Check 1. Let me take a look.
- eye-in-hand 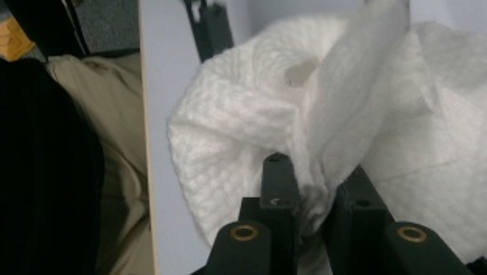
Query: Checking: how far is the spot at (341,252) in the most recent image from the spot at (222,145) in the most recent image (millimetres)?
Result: Around 52 mm.
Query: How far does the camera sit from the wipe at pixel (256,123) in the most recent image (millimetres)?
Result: Roughly 104 mm from the viewpoint.
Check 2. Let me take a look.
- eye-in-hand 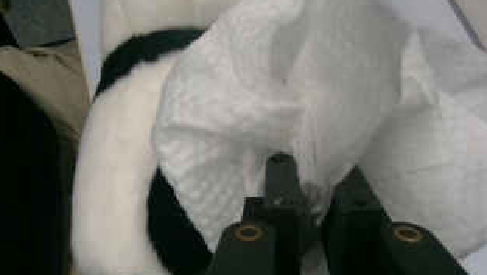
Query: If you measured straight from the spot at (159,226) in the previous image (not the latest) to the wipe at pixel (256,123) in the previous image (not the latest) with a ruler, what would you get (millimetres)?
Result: That's roughly 144 mm.
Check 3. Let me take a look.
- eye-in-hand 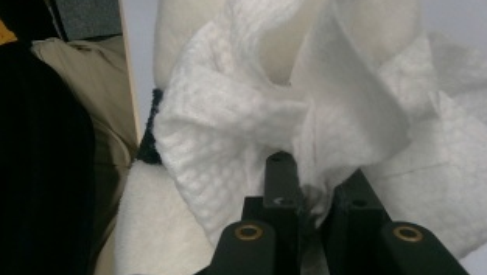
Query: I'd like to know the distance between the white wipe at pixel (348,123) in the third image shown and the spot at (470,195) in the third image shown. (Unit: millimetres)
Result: They're about 44 mm apart.
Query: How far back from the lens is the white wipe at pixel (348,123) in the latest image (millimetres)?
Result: Roughly 93 mm.
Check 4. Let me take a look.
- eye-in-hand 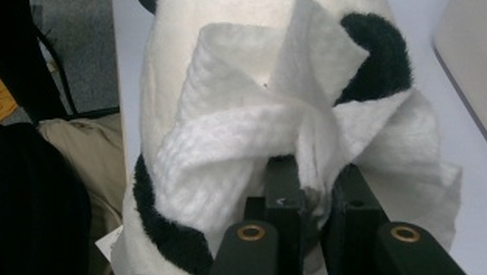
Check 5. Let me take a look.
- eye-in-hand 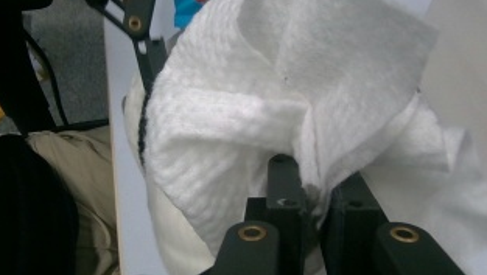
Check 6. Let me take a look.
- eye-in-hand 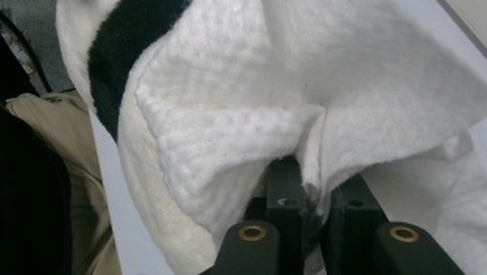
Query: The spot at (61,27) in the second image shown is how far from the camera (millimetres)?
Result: That's 1177 mm.
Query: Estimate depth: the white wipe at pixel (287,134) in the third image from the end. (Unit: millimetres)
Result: That's 94 mm.
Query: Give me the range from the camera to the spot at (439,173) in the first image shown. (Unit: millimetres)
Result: Somewhere near 105 mm.
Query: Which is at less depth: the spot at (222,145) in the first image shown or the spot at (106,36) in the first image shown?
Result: The spot at (222,145) in the first image shown, I think.
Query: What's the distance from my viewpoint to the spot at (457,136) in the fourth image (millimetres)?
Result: About 301 mm from the camera.
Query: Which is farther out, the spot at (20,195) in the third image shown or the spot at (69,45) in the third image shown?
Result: The spot at (69,45) in the third image shown lies farther out.
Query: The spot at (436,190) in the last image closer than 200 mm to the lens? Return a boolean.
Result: true
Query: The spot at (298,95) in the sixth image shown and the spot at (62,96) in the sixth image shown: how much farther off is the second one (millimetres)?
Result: 353 mm behind.
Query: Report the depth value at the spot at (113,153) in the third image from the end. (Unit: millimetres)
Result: Roughly 430 mm from the viewpoint.
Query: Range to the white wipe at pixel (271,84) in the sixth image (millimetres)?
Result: 89 mm, roughly.
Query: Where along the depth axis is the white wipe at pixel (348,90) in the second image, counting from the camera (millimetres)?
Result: Close to 100 mm.
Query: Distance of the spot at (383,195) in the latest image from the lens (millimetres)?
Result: The camera is 110 mm from the spot at (383,195) in the latest image.
